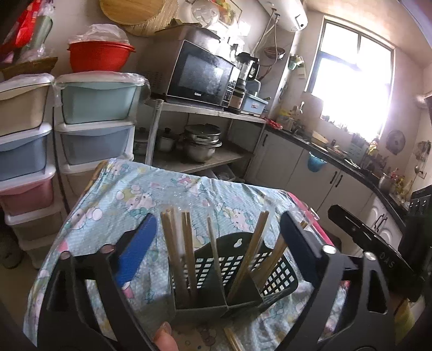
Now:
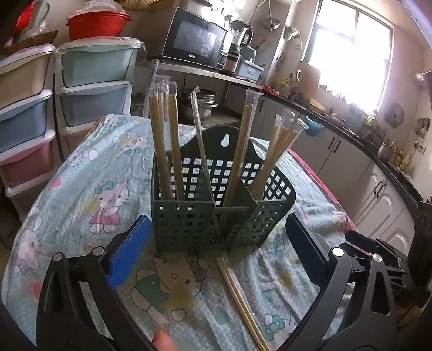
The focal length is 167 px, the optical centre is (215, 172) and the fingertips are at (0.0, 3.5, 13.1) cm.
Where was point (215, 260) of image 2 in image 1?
[223, 329]
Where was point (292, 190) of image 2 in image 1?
[295, 279]
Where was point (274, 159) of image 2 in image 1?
[282, 250]
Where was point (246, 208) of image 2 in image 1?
[252, 302]
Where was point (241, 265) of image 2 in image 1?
[244, 330]
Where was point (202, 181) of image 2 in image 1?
[214, 279]
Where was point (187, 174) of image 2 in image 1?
[199, 268]
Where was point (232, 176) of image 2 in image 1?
[241, 268]
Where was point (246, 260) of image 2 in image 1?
[249, 326]
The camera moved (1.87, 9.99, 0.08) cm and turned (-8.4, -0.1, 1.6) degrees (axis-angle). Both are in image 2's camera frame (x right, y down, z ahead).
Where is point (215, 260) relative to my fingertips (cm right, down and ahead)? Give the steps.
Match in image 1: (223, 329)
Lens distortion: too large to triangulate
Estimated depth ~ 21.6 cm
Right of the camera ~ 0.0 cm
Down from the camera ~ 12.6 cm
Offset = (right, down, depth) - fingertips = (0.0, 12.6, 21.6) - (0.0, 3.5, 13.1) = (0.0, 9.1, 8.5) cm
If I closed now, would that point be between the fingertips? no
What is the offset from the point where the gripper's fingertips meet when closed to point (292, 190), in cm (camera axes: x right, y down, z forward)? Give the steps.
Match in image 1: (295, 279)
Lens distortion: too large to triangulate
Estimated depth ~ 20.5 cm
Right of the camera ~ 10.2 cm
Down from the camera ~ 2.4 cm
Offset = (right, down, depth) - fingertips = (10.2, 2.4, 20.5) - (0.0, 3.5, 13.1) = (10.2, -1.1, 7.4) cm
If I closed now, would that point be between the fingertips? no
